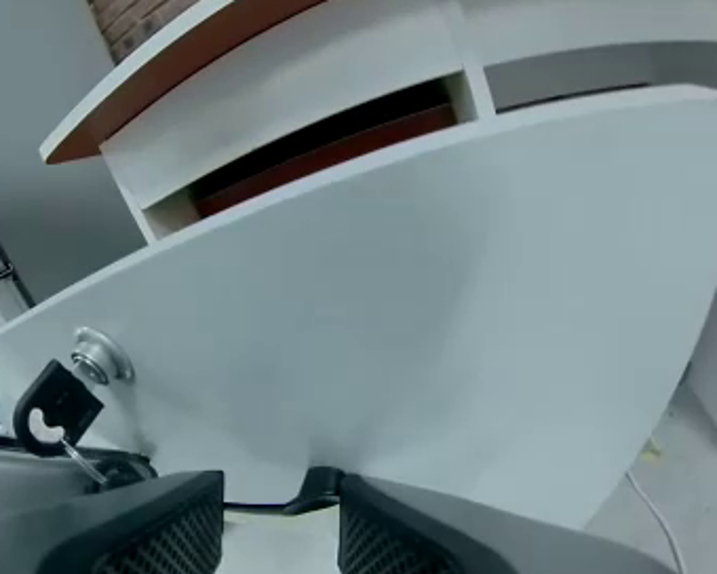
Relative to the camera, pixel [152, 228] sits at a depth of 26.9 cm.
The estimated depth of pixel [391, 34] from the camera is 19.7 cm.
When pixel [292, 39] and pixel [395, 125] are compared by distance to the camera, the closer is pixel [292, 39].
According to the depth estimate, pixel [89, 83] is 49.4 cm from the camera.
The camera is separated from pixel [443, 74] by 20.8 cm.
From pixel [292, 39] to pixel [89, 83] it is 66.8 cm.
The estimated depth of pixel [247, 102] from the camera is 22.0 cm.
